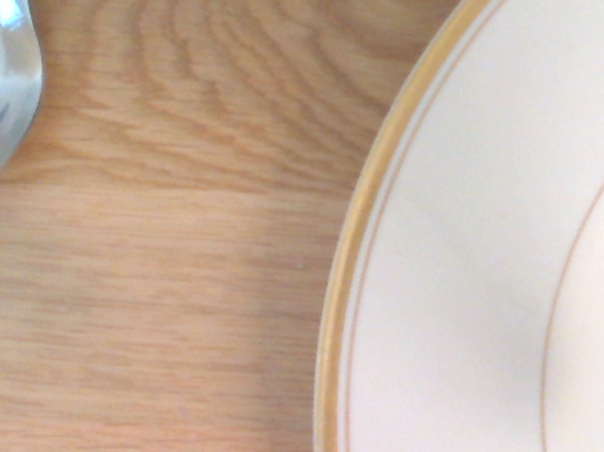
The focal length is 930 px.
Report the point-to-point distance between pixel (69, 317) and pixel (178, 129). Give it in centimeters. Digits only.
4.6
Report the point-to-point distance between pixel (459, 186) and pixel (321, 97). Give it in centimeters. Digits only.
4.0
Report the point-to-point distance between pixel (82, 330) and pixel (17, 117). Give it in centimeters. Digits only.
4.7
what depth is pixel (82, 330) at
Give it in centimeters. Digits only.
19.9
